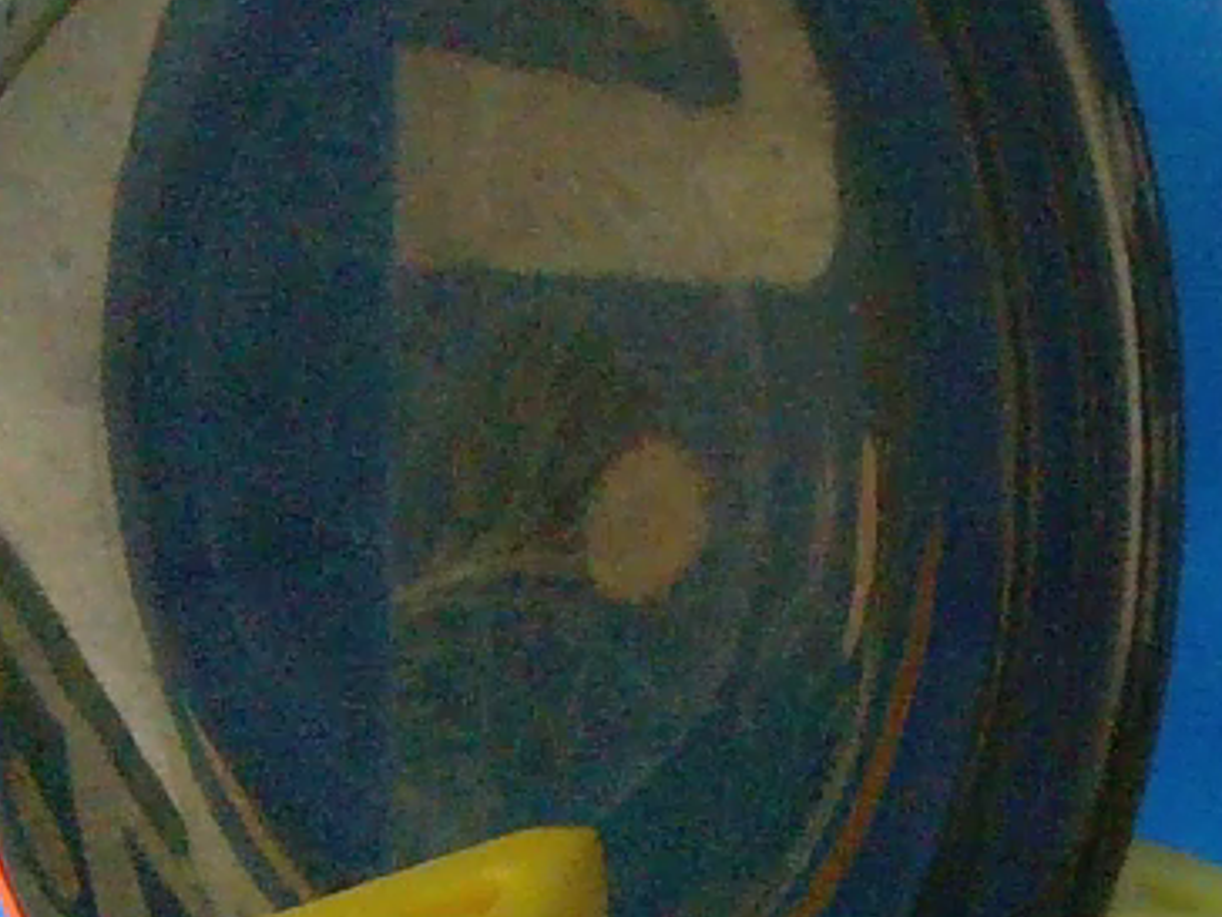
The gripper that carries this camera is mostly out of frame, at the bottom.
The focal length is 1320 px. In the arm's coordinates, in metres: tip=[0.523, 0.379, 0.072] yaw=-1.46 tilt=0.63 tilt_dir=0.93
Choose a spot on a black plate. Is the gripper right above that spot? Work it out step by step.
Black plate: at (535, 337)
Spot straight below the gripper: (821, 895)
Error right in the image ≈ -0.033 m
Error up in the image ≈ 0.040 m
Image right, in the arm's axes = (cos(yaw), sin(yaw)) = (cos(-1.46), sin(-1.46)) = (0.111, -0.994)
Image up, in the arm's axes = (-sin(yaw), cos(yaw)) = (0.994, 0.111)
Move = error right × image right + error up × image up = -0.033 × (0.111, -0.994) + 0.040 × (0.994, 0.111) = (0.036, 0.037) m
New position = tip + move = (0.523, 0.379) + (0.036, 0.037) = (0.559, 0.416) m
Length of the move = √(0.036² + 0.037²) = 0.052 m
Lined up (within 0.02 m)? 0.052 ≥ 0.02, so no
